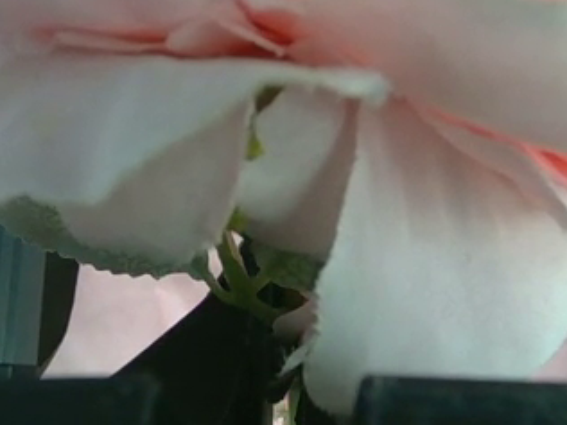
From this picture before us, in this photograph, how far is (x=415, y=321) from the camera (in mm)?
66

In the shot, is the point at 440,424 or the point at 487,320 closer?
the point at 440,424

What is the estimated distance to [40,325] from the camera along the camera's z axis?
0.299 metres

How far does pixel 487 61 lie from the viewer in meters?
0.067

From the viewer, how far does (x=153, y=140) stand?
6.7 centimetres

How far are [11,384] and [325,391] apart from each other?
35 millimetres

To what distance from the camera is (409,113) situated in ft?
0.235

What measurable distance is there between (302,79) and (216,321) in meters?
0.042

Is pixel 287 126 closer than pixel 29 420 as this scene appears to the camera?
No

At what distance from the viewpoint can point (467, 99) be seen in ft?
0.227

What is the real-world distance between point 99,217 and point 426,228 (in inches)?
1.14

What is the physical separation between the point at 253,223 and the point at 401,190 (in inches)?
0.56

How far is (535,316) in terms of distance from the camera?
68mm

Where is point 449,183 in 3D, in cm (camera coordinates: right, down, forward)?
(1.5, -0.3, 7.0)

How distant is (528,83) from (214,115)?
2.8 centimetres

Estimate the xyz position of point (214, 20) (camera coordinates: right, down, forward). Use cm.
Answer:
(-0.6, -1.7, 6.8)

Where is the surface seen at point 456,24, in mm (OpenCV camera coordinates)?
(15, -16, 65)

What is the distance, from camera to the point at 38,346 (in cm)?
31.0

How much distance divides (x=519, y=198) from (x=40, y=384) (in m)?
0.050

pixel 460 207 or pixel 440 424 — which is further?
pixel 460 207

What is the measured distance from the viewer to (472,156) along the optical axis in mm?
72
